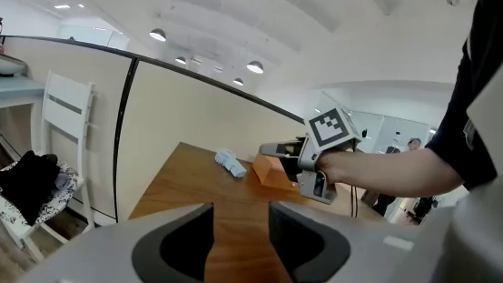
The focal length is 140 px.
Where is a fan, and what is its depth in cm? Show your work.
Position in the image: (230, 163)
Edge pixels: (217, 152), (245, 175)
Span in pixels = √((245 - 217)² + (175 - 152)²) = 36 px
Real span ≈ 12.7 cm
Depth = focal length · real span / span in pixels = 140 · 12.7 / 36 = 49.4 cm
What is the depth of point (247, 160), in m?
0.622
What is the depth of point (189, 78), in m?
0.477
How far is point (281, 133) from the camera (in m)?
0.627
